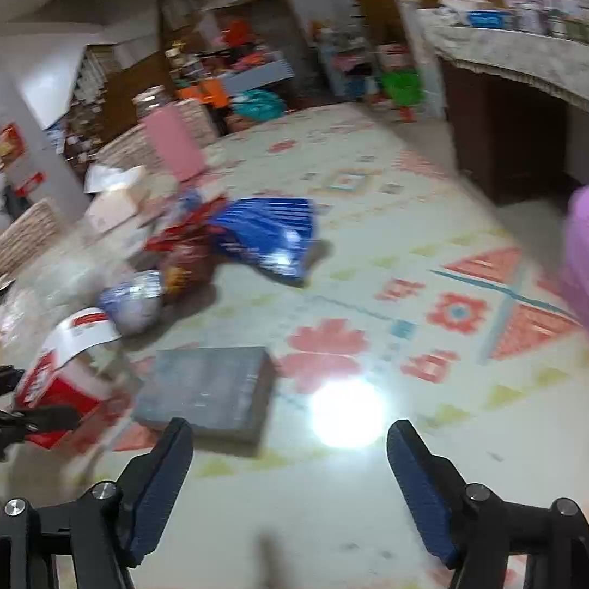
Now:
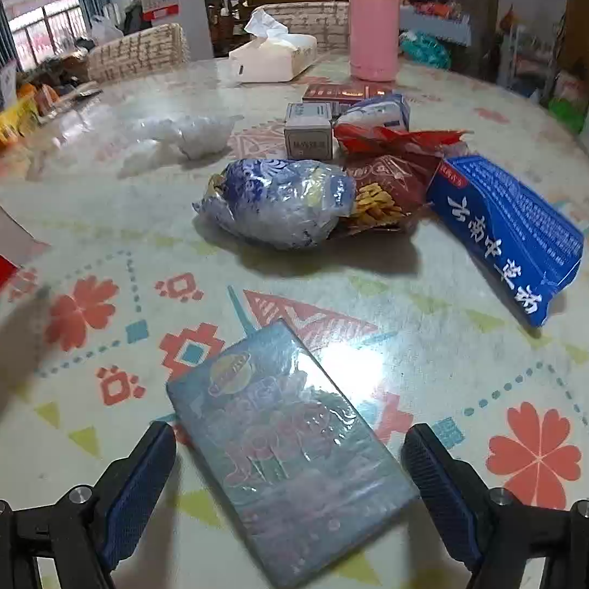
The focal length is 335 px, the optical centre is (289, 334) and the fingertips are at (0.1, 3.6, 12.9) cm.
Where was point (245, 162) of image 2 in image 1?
[104, 294]
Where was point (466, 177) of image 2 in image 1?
[222, 225]
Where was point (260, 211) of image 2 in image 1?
[121, 318]
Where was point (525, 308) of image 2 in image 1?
[284, 275]
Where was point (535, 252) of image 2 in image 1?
[283, 237]
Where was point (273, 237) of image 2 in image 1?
[132, 328]
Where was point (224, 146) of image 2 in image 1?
[104, 288]
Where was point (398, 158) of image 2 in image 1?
[183, 241]
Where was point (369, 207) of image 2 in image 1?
[174, 281]
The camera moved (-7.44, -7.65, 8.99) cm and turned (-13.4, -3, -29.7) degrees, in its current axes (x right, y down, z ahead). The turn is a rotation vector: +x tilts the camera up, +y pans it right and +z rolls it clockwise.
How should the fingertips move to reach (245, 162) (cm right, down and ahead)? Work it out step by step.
Same point in image 1: (104, 294)
Lens distortion: too large to triangulate
Depth ≈ 16.1 cm
Right of the camera ≈ -2.4 cm
Down from the camera ≈ -9.2 cm
Offset = (right, down, depth) - fingertips = (-2.4, -9.2, 16.1) - (0.1, 3.6, 12.9) = (-2.5, -12.8, 3.2) cm
Would the fingertips close on that exact spot? no
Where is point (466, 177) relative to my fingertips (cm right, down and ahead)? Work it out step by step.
Same point in image 1: (222, 225)
Lens distortion: too large to triangulate
Depth ≈ 15.4 cm
Right of the camera ≈ 9.9 cm
Down from the camera ≈ -8.8 cm
Offset = (right, down, depth) - fingertips = (9.9, -8.8, 15.4) - (0.1, 3.6, 12.9) = (9.8, -12.4, 2.5) cm
Would the fingertips close on that exact spot? no
